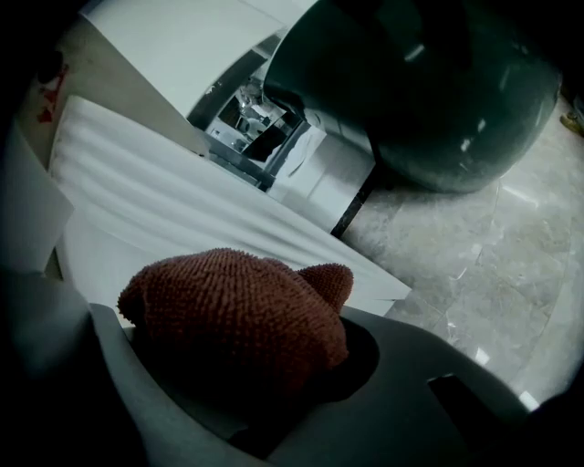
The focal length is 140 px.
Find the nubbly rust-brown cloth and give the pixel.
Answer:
[234,319]

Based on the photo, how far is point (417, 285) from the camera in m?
0.407

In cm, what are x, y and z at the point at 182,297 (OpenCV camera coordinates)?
(-6.0, 3.5, 5.8)

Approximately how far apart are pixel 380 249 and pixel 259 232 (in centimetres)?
66.7

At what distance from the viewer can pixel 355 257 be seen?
0.117 meters

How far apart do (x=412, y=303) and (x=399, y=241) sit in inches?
10.49

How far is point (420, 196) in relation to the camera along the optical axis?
0.504m

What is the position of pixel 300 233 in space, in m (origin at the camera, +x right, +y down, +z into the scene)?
(0.003, 0.001, 0.077)

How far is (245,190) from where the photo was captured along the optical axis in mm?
55

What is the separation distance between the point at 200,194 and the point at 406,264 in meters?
0.668

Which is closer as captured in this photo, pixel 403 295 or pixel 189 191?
pixel 189 191

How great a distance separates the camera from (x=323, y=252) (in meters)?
0.093

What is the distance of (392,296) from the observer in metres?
0.281

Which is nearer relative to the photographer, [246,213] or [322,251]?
[246,213]

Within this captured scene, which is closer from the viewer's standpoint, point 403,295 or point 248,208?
point 248,208

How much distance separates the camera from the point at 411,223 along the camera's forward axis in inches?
19.96

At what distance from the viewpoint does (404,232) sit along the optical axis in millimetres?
519

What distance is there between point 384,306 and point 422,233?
39.5 centimetres
